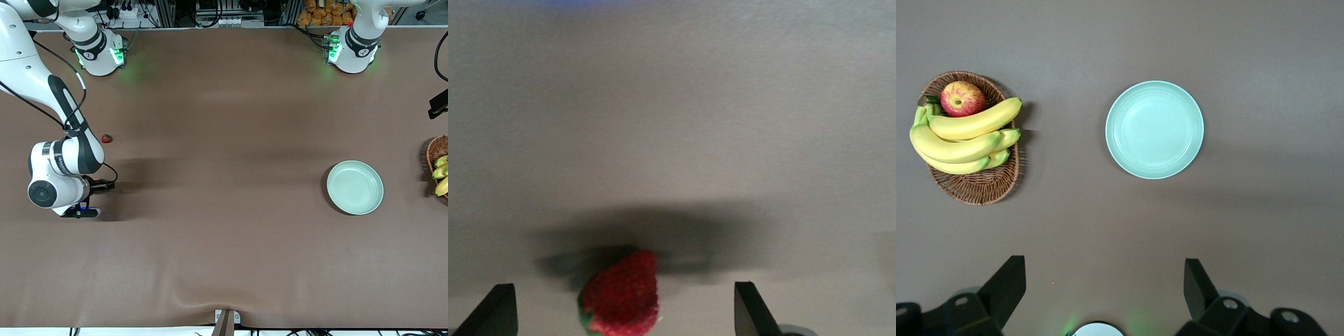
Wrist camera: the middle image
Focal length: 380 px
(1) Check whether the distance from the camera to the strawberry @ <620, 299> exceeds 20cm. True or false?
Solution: false
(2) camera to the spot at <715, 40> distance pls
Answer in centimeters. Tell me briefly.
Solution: Looking through the camera, the spot at <715, 40> is about 12cm away.
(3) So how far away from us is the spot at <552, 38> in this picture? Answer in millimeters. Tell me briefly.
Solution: From the viewpoint of this photo, the spot at <552, 38> is 114mm away.
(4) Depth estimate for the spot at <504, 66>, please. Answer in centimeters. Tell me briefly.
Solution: From the lens, the spot at <504, 66> is about 12cm away.
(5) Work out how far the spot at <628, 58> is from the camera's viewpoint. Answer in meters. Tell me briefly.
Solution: From the viewpoint of this photo, the spot at <628, 58> is 0.12m away.
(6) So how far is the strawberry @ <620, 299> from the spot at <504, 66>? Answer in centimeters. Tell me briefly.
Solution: The strawberry @ <620, 299> and the spot at <504, 66> are 9cm apart.
